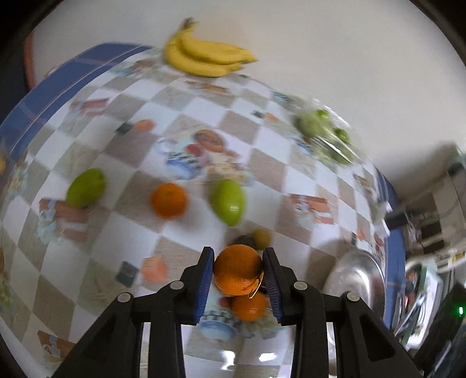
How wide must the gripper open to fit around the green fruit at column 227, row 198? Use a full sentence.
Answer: Side to side, the width of the green fruit at column 227, row 198 is about 1.6 inches.
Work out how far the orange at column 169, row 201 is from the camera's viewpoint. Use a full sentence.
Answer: The orange at column 169, row 201 sits 6.6 inches from the camera.
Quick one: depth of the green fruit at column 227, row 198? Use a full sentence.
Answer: The green fruit at column 227, row 198 sits 7.5 inches from the camera.
